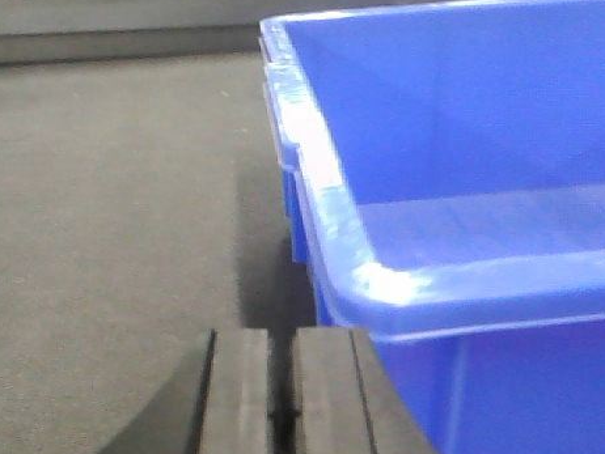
Between the spot at x=24, y=30 and the spot at x=364, y=37, the object deeper in the scene is the spot at x=24, y=30.
The estimated distance from the spot at x=128, y=369 to the spot at x=350, y=389 is 0.357 meters.
Comparing the spot at x=423, y=245 and the spot at x=350, y=389, the smaller distance from the camera belongs to the spot at x=350, y=389.
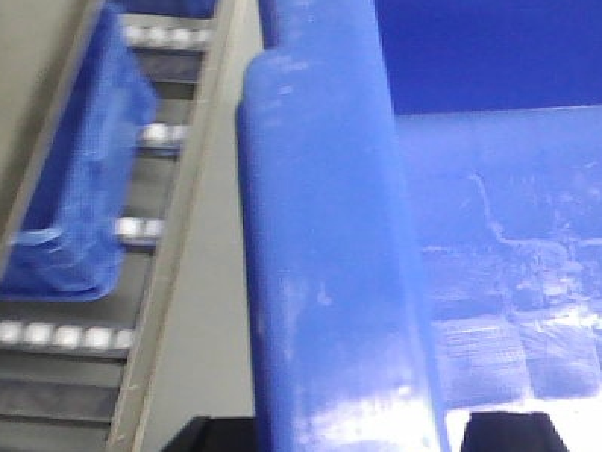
The estimated distance from the spot at x=416, y=373 to the spot at x=411, y=317 is 0.007 meters.
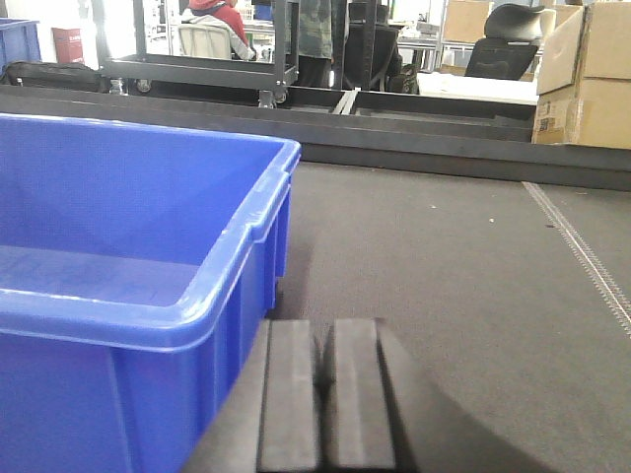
The estimated distance from the spot at x=388, y=358 to the spot at x=205, y=367 is 0.214 meters.
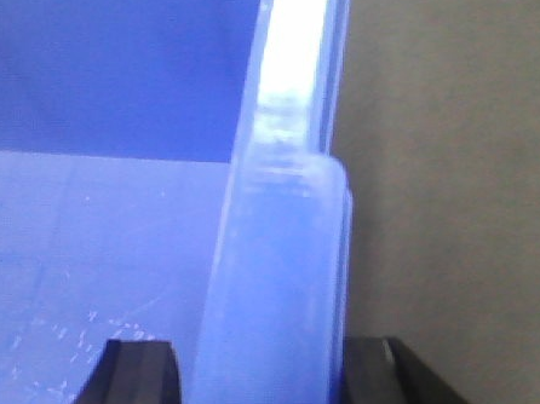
The estimated distance from the spot at x=506, y=249 to the spot at x=245, y=371 is 0.446 meters.
